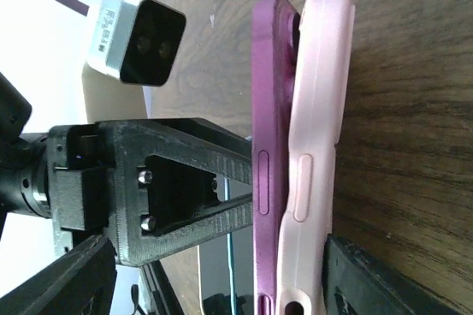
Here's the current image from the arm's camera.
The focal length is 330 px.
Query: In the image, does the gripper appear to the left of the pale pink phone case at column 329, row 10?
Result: yes
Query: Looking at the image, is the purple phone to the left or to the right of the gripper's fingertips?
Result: right
